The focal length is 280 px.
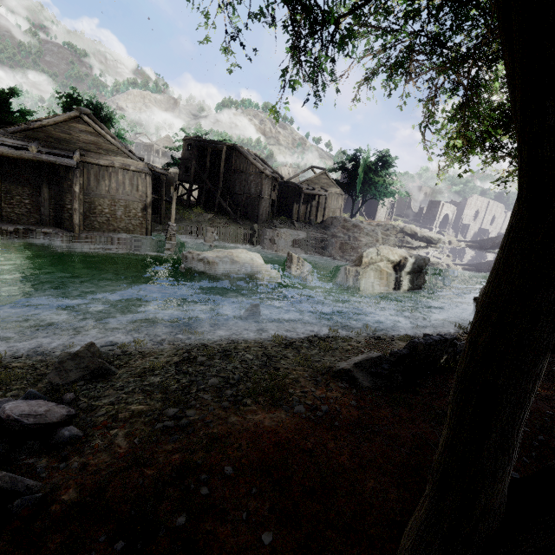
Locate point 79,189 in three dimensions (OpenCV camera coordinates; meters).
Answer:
(-14.07, -6.25, 19.70)

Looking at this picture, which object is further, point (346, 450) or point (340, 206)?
point (340, 206)

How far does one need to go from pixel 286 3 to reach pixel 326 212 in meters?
46.0

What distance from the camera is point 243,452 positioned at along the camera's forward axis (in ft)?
12.6

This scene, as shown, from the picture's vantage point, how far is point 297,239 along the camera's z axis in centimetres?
3556

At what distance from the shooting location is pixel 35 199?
2022cm

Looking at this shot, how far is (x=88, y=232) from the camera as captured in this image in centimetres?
2131

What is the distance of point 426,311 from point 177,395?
15.2 meters

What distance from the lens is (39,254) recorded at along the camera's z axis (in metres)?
18.1

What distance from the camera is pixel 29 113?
34.1 metres

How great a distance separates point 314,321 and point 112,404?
863 cm

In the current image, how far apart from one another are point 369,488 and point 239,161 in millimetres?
38261

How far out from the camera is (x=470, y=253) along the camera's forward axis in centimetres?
5094

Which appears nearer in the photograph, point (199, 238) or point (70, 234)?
point (70, 234)

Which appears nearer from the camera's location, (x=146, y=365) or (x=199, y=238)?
(x=146, y=365)

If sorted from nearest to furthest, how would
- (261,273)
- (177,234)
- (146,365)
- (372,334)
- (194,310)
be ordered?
(146,365) → (372,334) → (194,310) → (261,273) → (177,234)

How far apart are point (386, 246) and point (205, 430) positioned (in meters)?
20.4

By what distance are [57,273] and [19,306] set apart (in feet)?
17.3

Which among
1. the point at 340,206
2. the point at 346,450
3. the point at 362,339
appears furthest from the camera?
the point at 340,206

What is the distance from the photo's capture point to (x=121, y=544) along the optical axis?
250 cm

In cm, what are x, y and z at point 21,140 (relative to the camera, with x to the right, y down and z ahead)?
(-1747, -931, 1892)

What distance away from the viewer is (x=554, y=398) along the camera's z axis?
237 inches

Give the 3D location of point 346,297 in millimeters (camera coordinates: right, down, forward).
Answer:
(4763, 1408, 19172)
